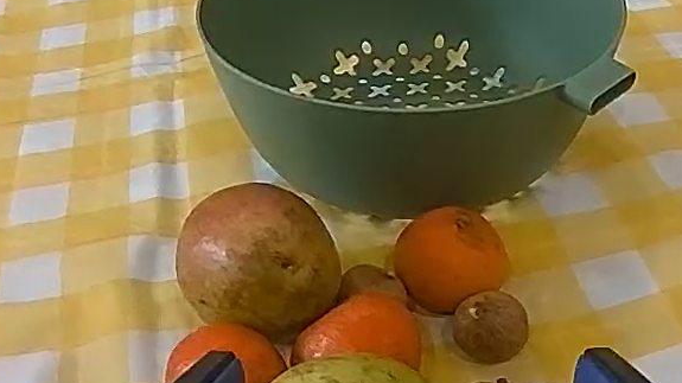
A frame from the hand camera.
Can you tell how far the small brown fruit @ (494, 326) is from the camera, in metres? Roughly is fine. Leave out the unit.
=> 0.32
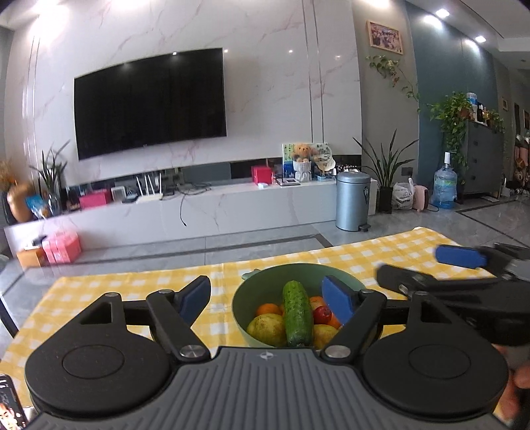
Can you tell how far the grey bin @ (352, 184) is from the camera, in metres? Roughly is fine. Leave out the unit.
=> 1.60
